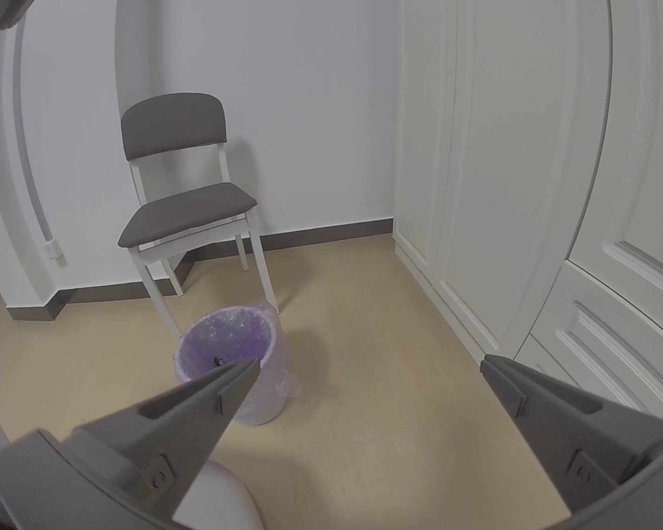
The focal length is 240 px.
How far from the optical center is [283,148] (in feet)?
3.358

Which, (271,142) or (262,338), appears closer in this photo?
(262,338)

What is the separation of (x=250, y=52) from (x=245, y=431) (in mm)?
1325

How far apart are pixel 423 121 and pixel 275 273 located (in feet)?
2.863

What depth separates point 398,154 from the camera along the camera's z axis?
0.891 m

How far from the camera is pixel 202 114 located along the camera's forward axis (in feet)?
2.418

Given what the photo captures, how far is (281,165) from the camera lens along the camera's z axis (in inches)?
42.07

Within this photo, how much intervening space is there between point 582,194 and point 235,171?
121.0 cm

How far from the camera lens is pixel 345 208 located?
1237 mm

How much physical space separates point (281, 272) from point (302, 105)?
75.9 centimetres

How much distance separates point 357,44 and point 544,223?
3.480 ft

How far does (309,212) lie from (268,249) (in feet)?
0.976

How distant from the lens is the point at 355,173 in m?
1.140

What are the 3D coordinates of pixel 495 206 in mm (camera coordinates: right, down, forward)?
(358, -125, 438)

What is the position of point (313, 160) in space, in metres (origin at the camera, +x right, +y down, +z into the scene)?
(-0.096, -0.489, 1.078)

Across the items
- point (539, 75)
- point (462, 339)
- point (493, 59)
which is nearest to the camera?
point (539, 75)

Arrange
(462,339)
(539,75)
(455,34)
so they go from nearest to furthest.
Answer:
(539,75) < (455,34) < (462,339)

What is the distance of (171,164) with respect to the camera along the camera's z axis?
97.0cm

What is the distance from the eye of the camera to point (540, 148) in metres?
0.286

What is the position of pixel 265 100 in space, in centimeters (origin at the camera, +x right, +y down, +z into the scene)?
(-30.8, -70.1, 89.6)

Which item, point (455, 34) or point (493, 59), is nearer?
point (493, 59)

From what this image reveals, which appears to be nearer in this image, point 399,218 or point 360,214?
point 399,218

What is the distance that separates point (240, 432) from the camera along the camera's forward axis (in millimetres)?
535
